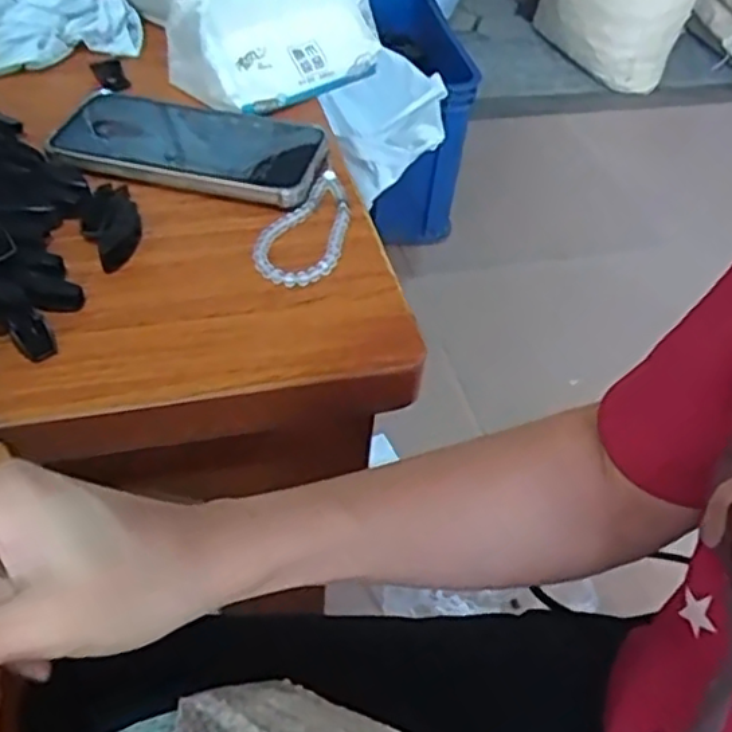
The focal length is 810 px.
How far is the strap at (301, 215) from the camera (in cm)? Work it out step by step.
Edge pixels: (258, 272), (345, 190)
Physical size ≈ 7.0 cm
Apparent size = √((345 − 258)² + (272 − 190)²) = 120 px
Distance from the camera = focal length × physical size ÷ apparent size = 810 × 7.0 ÷ 120 = 47.2 cm
